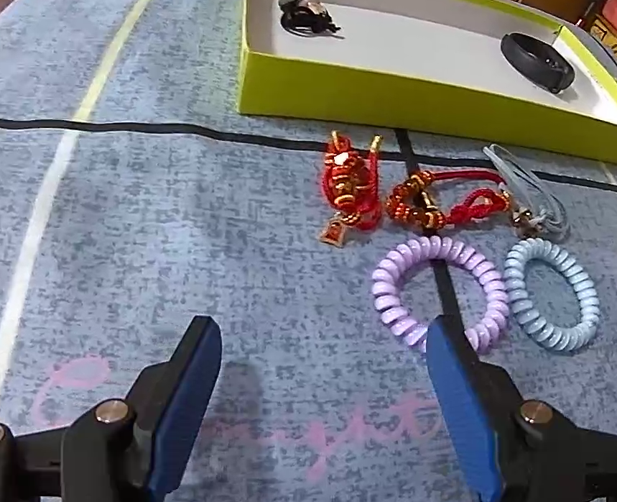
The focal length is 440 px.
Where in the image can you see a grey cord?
[534,198]

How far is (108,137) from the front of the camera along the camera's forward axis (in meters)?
0.17

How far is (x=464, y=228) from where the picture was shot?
0.18 metres

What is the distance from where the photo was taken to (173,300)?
140 millimetres

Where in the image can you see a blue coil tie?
(548,306)

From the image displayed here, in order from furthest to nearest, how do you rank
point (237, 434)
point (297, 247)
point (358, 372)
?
point (297, 247) > point (358, 372) > point (237, 434)

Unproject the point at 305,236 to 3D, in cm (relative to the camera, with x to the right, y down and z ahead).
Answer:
(-0.1, -0.5, 16.5)

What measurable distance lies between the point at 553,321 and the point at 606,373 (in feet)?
0.12

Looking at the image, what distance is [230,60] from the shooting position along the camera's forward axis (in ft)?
0.73

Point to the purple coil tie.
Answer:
(401, 291)

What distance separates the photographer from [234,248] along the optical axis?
156mm

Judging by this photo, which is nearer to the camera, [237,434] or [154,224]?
[237,434]

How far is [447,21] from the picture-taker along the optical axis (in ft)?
0.99

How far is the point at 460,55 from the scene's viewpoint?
275 mm

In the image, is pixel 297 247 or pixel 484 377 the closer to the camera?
pixel 484 377

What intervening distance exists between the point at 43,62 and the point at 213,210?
0.14 metres

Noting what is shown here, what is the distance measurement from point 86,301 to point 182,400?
0.07 metres

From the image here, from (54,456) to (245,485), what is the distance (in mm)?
56

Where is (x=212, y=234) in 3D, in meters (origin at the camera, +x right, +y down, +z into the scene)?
(-0.035, -0.006, 0.157)

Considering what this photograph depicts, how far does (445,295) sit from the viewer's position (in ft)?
0.53
